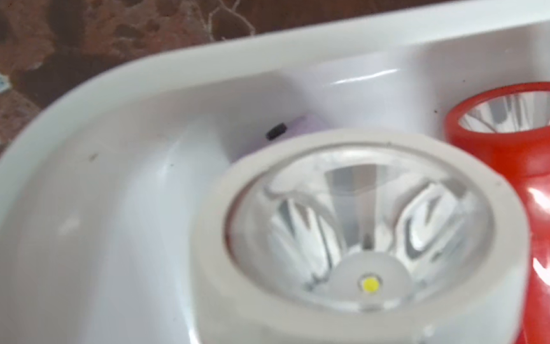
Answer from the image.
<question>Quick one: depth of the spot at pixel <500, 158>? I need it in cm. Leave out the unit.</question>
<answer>10.5</answer>
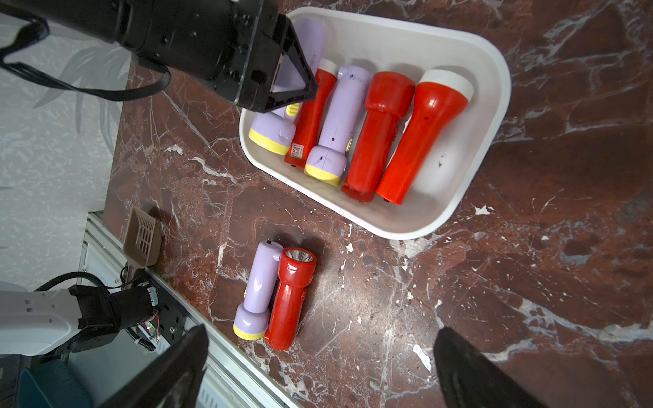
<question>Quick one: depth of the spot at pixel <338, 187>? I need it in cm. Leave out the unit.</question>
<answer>26.6</answer>
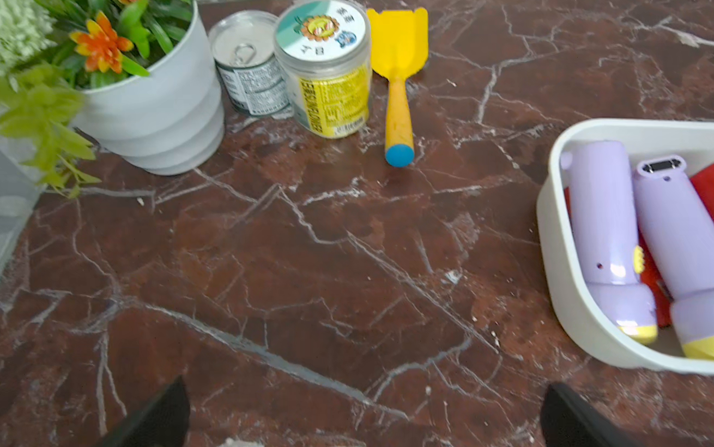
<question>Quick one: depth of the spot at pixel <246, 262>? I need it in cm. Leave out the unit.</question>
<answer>30.3</answer>
